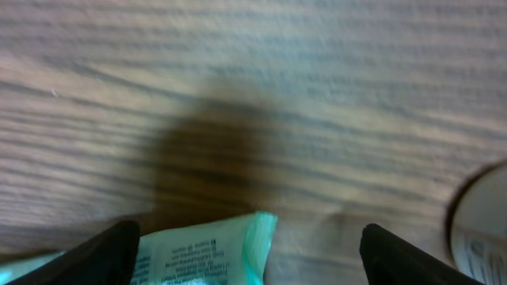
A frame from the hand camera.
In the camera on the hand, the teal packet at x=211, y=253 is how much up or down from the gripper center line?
down 0.014 metres
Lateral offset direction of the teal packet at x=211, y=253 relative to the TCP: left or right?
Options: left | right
left
